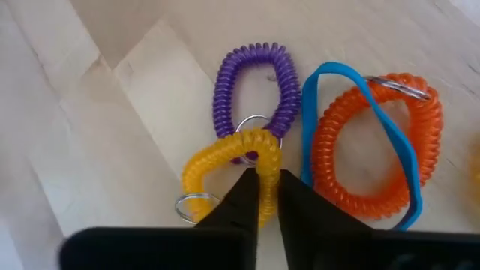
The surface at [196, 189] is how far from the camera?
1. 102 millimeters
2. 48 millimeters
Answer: 1
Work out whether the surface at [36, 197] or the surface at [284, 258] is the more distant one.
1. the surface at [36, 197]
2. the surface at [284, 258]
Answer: 1
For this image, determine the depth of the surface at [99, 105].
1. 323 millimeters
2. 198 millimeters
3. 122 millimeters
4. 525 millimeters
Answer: 3
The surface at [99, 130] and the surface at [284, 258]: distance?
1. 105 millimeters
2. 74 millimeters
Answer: 1
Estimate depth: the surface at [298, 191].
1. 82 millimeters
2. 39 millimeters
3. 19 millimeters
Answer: 1
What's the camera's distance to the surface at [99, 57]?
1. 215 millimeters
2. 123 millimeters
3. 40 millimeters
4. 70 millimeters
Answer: 2
